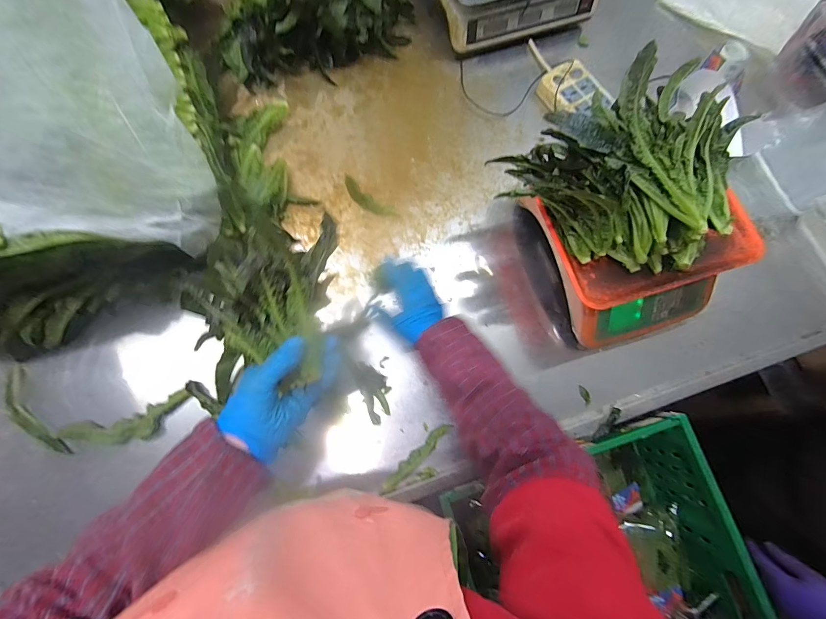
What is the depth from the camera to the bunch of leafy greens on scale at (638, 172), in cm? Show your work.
Edge pixels: (562, 242), (727, 98)
Actual span across the view ≈ 27.6 cm
Span in pixels = √((727 − 562)² + (242 − 98)²) = 219 px
Focal length ≈ 360 px
Depth = focal length × actual span ÷ span in pixels = 360 × 27.6 ÷ 219 = 45.4 cm
